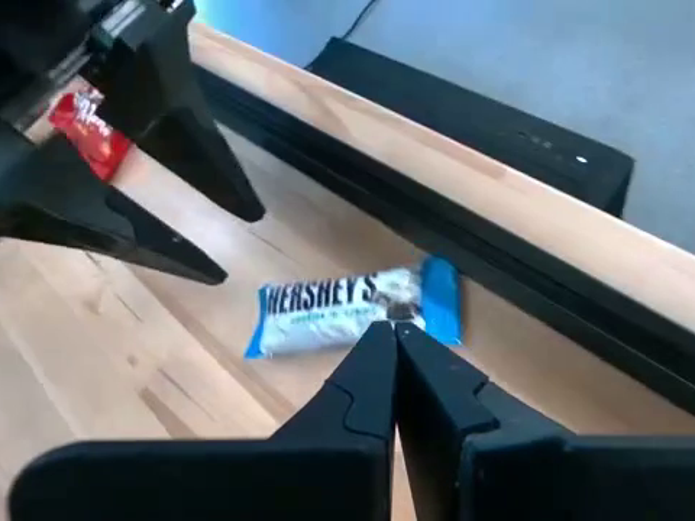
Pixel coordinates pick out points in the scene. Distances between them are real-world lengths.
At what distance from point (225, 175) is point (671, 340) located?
160 mm

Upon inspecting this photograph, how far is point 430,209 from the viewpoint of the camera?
173 millimetres

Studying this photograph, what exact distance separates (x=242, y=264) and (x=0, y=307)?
19.5 centimetres

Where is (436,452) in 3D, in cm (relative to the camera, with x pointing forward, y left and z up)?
(7.0, -1.3, -2.9)

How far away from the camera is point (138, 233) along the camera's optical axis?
156mm

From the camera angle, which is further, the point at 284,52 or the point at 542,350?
the point at 284,52

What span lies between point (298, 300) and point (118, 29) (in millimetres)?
118

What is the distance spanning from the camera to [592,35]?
3.437 ft

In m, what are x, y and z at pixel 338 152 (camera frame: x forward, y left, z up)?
(0.198, 0.004, 0.045)

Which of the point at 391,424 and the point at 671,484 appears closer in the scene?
the point at 671,484

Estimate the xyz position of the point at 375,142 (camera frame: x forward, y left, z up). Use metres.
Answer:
(0.211, -0.013, 0.053)

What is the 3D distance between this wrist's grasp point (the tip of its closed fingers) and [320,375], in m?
0.098

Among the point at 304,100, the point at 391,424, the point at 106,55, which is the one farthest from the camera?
the point at 304,100

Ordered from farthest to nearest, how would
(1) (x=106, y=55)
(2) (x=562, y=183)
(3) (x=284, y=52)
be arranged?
(3) (x=284, y=52)
(2) (x=562, y=183)
(1) (x=106, y=55)

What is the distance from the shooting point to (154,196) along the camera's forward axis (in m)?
0.266

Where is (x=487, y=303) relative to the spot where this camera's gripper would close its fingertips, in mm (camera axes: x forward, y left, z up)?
(66, -40, 3)

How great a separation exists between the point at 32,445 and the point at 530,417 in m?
0.300

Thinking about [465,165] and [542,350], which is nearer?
[542,350]

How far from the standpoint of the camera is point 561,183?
1.688ft

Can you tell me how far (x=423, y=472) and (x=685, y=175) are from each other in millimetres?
1078

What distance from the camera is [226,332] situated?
0.225 meters

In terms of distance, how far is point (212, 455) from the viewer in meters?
0.034

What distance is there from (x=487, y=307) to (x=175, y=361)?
0.153 m

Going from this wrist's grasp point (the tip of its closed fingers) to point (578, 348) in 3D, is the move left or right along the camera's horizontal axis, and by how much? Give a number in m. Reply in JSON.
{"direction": "right", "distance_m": 0.067}

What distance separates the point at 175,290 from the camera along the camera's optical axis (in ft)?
0.801

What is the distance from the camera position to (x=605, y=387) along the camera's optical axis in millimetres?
154

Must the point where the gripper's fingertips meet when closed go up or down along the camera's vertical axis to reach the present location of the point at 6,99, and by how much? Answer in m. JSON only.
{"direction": "up", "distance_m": 0.065}
